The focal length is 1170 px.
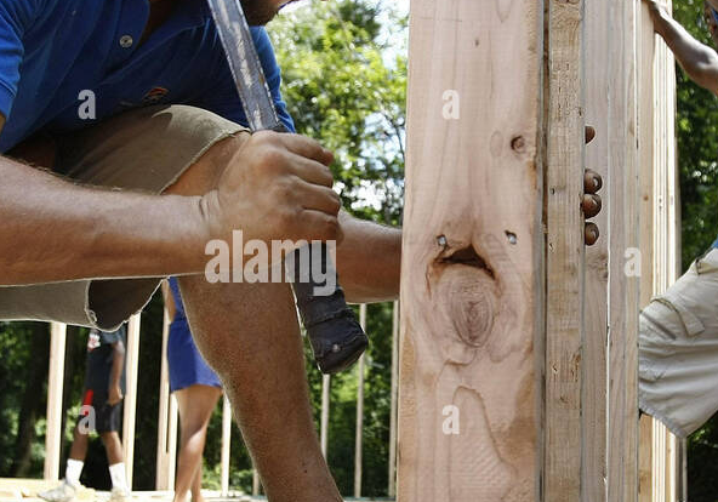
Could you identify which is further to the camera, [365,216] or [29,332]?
[29,332]

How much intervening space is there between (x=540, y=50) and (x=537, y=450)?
0.42 meters

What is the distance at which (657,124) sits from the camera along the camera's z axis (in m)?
3.94

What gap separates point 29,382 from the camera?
16.9m

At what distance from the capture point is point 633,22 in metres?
3.04

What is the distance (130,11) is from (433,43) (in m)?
0.82

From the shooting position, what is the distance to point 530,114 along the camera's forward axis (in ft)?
4.10

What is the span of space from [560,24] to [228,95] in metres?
0.83

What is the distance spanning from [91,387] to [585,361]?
240 inches

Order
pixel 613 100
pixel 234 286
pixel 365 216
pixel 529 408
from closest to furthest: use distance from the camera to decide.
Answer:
pixel 529 408 → pixel 234 286 → pixel 613 100 → pixel 365 216

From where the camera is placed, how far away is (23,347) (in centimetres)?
2081

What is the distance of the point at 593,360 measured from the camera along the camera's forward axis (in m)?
2.05

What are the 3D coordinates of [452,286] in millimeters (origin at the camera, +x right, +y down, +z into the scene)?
(97, 38, 1229)

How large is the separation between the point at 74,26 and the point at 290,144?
572mm

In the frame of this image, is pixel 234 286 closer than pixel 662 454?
Yes

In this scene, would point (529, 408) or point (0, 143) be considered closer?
point (529, 408)

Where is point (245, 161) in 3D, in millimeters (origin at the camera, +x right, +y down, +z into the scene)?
(-142, -111, 1459)

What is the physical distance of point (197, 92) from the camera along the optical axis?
92.8 inches

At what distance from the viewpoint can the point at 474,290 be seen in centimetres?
122

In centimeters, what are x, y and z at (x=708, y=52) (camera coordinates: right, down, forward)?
(127, -72, 444)

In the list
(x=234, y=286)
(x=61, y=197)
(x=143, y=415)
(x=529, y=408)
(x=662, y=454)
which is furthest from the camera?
(x=143, y=415)

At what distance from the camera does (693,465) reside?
7565 mm

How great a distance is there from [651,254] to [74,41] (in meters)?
2.27
